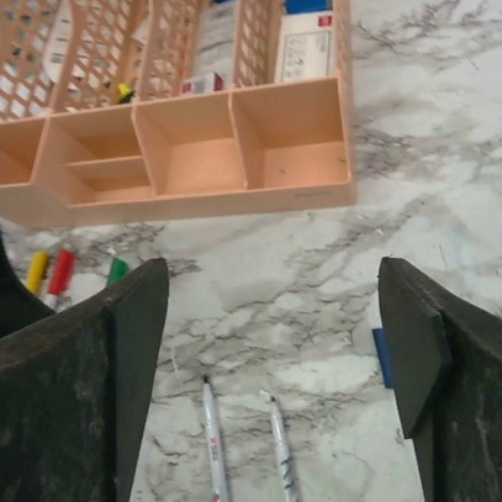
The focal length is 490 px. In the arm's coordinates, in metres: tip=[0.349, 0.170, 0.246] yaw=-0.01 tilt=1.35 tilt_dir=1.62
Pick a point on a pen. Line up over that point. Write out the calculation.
Pen: pixel (212, 421)
Spot straight below the gripper: (365, 371)
Gap right in the picture ≈ -0.113 m
Gap up in the picture ≈ -0.031 m
Picture right, in the arm's axes = (cos(yaw), sin(yaw)) = (cos(-0.01), sin(-0.01)) = (1.000, -0.010)
Picture up, in the arm's axes = (-sin(yaw), cos(yaw)) = (0.010, 1.000)
Move = gap right * picture right + gap up * picture up = -0.113 * (1.000, -0.010) + (-0.031) * (0.010, 1.000) = (-0.113, -0.030) m
Goal = tip + move = (0.349, 0.170) + (-0.113, -0.030) = (0.236, 0.140) m
Distance to move = sqrt((-0.113)^2 + (-0.030)^2) = 0.117 m
Already lined up (within 0.02 m)? 0.117 >= 0.02, so no
